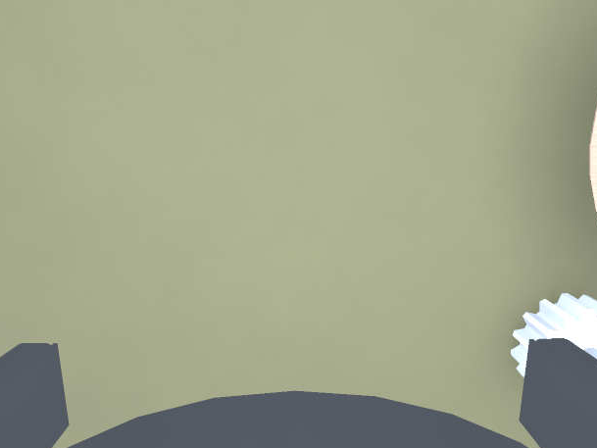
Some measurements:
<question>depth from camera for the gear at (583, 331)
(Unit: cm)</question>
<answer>The gear at (583, 331) lies at roughly 18.3cm from the camera.</answer>
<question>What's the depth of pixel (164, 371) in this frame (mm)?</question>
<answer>The estimated depth of pixel (164, 371) from the camera is 202mm.</answer>
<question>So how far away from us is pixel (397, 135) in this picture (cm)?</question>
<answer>Measured from the camera, pixel (397, 135) is 18.1cm away.</answer>
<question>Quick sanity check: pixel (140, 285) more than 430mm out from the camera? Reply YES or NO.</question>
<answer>NO</answer>
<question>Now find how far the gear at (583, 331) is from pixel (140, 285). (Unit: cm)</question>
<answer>The actual distance between pixel (140, 285) and the gear at (583, 331) is close to 19.3cm.</answer>
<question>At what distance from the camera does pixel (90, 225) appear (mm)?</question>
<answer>The estimated depth of pixel (90, 225) from the camera is 187mm.</answer>
